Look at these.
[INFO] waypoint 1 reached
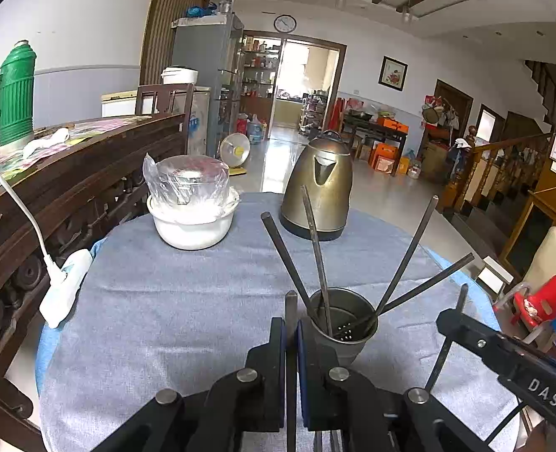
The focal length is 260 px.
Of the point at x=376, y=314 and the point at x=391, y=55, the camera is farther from the point at x=391, y=55.
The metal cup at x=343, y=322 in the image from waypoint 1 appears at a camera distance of 28 centimeters.
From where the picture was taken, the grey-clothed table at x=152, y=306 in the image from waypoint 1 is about 34 centimeters away.
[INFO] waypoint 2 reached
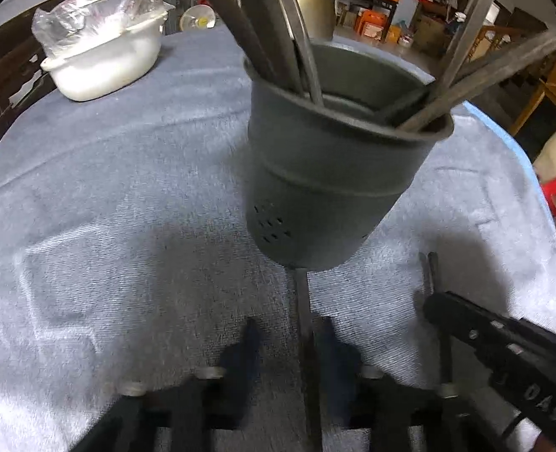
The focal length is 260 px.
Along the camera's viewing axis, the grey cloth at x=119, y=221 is 15 centimeters out.
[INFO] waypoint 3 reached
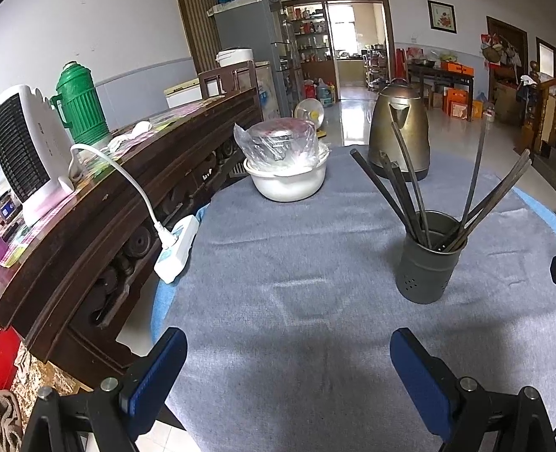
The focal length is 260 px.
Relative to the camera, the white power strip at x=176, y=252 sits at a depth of 41 centimeters.
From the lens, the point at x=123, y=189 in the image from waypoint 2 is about 17 centimeters away.
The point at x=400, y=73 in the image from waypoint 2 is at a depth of 10 centimeters.
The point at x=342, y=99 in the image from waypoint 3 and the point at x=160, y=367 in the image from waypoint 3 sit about 466 centimeters from each other.
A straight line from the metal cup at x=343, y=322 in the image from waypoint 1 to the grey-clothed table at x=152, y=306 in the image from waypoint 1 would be 27 centimeters long.
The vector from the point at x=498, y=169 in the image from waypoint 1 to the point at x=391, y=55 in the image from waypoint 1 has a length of 265 centimeters.
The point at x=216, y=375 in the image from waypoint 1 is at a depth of 27 centimeters.
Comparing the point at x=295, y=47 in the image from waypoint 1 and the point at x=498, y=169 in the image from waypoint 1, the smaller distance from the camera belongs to the point at x=498, y=169 in the image from waypoint 1.
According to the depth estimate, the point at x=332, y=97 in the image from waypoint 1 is 399 centimeters from the camera.
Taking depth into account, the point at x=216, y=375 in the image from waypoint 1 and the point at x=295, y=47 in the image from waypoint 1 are 483 centimeters apart.
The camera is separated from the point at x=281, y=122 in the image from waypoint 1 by 460 centimeters.
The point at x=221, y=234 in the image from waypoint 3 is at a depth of 49 centimeters.
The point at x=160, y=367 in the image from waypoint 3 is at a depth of 8 centimeters.
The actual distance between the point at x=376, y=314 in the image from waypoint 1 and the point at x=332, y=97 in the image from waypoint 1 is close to 448 centimeters.
